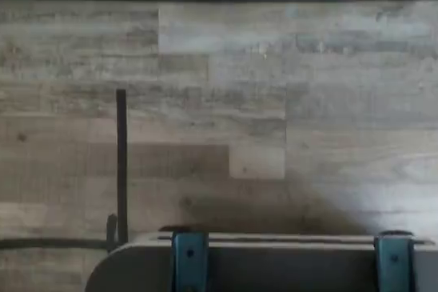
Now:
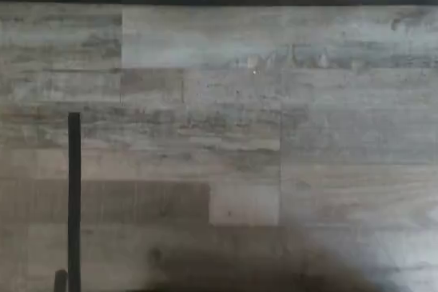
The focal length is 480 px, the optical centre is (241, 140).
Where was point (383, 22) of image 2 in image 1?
[369, 15]
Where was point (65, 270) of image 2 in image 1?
[115, 214]
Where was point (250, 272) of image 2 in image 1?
[262, 215]
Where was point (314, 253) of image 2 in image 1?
[313, 200]
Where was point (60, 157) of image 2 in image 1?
[110, 125]
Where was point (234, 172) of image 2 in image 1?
[249, 136]
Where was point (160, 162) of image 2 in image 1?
[189, 128]
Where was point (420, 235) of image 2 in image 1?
[397, 186]
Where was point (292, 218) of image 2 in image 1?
[295, 172]
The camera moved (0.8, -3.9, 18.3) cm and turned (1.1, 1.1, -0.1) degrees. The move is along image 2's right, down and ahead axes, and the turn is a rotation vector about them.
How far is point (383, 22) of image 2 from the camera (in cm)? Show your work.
In image 1: (369, 15)
Lens distortion: small
Without the rotation = (369, 15) rotated by (-1.1, -1.1, 0.1) degrees = (359, 26)
Parallax in x = 359 - 383 = -24 px
Pixels from centre = 359 - 241 = 118 px
Depth = (focal length · move right - pixels from centre · move ahead) / parallax = (480 · 0.8 - 118 · 18.3) / (-24) = (384 - 2159.4) / (-24) = -1775.4 / (-24) = 74.0 cm
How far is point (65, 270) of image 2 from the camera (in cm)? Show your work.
In image 1: (115, 214)
Lens distortion: small
Without the rotation = (115, 214) rotated by (-1.1, -1.1, 0.1) degrees = (105, 224)
Parallax in y = 224 - 270 = -46 px
Pixels from centre = 224 - 140 = 84 px
Depth = (focal length · move down - pixels from centre · move ahead) / parallax = (480 · (-3.9) - 84 · 18.3) / (-46) = (-1872 - 1537.2) / (-46) = -3409.2 / (-46) = 74.1 cm
